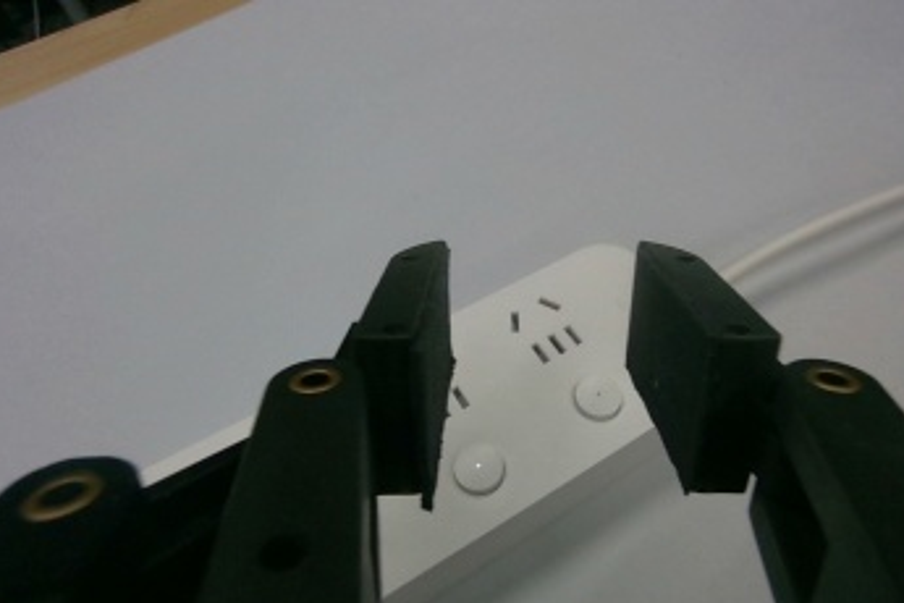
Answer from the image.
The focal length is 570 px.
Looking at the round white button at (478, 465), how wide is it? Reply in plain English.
Measured across, the round white button at (478, 465) comes to 0.014 meters.
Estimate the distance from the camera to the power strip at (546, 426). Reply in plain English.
From where the picture was taken, the power strip at (546, 426) is about 0.172 meters away.
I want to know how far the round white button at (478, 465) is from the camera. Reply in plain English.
The depth of the round white button at (478, 465) is 0.164 meters.
